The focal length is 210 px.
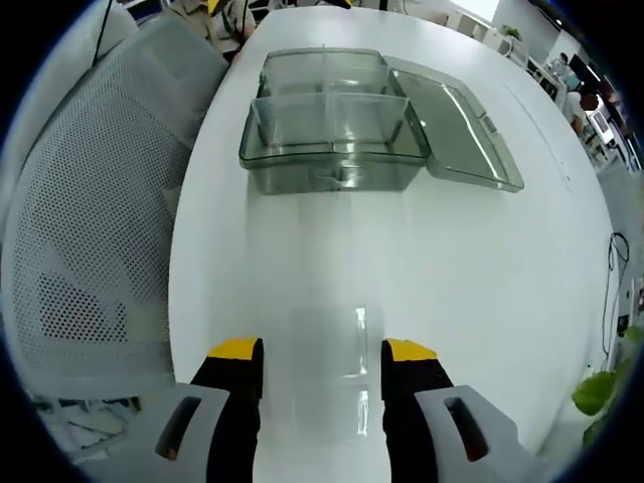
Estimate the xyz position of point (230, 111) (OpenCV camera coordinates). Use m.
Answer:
(-0.100, -0.148, 0.183)

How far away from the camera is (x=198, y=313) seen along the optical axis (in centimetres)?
13.1

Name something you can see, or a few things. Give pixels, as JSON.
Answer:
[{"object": "clear divider", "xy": [346, 378]}]

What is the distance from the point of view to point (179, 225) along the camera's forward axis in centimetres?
14.9

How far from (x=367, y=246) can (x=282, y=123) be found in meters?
0.11

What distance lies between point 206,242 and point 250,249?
3.7 centimetres

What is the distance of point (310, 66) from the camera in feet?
0.55

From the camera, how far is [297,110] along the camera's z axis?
0.13 meters

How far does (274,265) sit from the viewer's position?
14.0cm

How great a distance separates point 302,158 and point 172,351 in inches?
6.67

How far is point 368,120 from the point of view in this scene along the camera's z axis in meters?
0.14

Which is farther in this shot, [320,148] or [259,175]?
[320,148]

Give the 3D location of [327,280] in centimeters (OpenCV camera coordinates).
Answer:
(0.3, 2.2, 13.7)

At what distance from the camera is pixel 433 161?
11.3cm

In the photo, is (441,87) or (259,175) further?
(441,87)

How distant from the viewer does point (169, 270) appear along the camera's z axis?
13.9 cm

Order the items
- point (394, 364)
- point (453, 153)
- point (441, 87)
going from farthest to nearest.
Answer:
point (441, 87), point (453, 153), point (394, 364)

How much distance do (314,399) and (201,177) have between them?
198mm
